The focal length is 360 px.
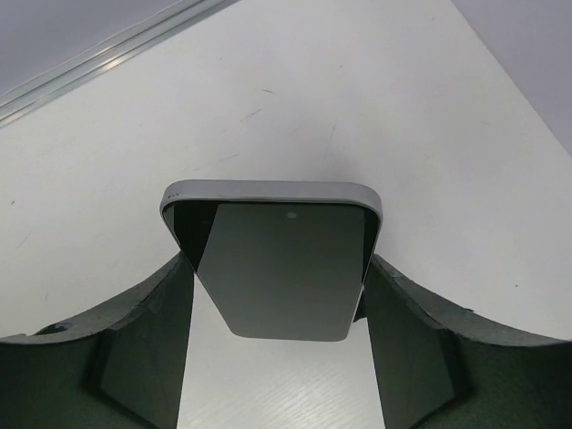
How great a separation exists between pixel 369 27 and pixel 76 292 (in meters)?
0.381

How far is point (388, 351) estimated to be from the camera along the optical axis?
10.7 cm

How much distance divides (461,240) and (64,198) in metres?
0.372

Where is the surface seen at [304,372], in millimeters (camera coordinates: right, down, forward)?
(16, 135, 301)

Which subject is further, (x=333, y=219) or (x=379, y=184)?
(x=379, y=184)

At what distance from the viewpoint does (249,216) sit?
11.1 centimetres

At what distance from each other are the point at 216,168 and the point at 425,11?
0.266 meters

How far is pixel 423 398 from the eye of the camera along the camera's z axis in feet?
0.261

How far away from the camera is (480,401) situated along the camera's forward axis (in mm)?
59

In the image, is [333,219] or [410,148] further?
[410,148]

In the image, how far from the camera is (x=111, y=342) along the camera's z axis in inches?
2.71

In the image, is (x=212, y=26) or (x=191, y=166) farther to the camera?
(x=212, y=26)

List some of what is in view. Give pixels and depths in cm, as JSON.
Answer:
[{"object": "phone", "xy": [277, 255], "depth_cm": 13.1}]

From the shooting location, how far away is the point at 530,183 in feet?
1.067

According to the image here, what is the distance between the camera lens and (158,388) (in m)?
0.093

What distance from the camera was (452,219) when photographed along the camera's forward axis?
32.1 centimetres

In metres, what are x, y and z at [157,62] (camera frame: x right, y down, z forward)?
(-0.131, -0.155, 0.364)

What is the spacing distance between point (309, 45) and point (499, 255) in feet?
0.885
